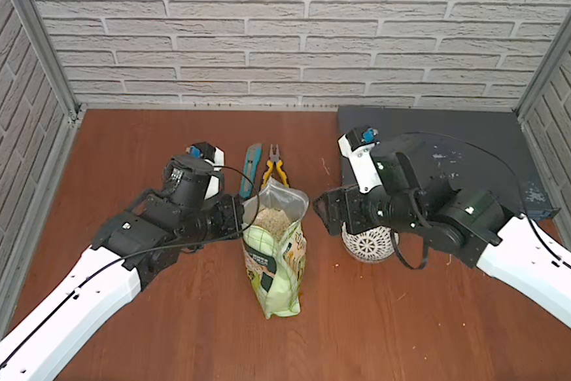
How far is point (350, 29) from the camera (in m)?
1.091
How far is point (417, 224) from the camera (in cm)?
55.2
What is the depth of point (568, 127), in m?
1.087
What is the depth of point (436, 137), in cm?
112.1
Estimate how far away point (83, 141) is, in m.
1.172
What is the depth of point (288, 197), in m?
0.839
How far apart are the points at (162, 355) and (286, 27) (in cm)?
73.0
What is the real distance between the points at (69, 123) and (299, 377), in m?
0.874
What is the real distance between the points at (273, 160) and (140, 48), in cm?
41.4
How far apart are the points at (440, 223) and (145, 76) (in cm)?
87.6
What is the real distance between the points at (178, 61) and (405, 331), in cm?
78.6
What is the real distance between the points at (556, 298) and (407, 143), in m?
0.219
